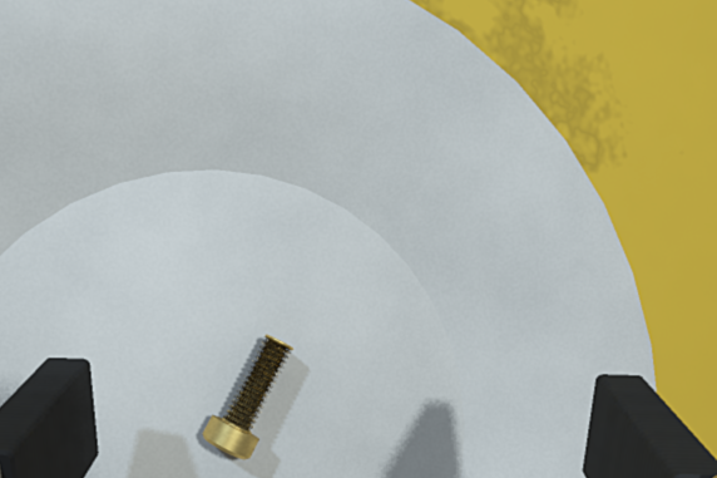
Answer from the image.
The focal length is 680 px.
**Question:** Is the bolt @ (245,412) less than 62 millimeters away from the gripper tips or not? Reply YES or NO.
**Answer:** YES

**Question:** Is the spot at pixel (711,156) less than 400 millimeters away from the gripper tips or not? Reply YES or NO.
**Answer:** YES

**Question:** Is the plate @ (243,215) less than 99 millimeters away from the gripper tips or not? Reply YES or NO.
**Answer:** YES

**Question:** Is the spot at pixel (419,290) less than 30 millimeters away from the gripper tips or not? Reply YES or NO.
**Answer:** NO

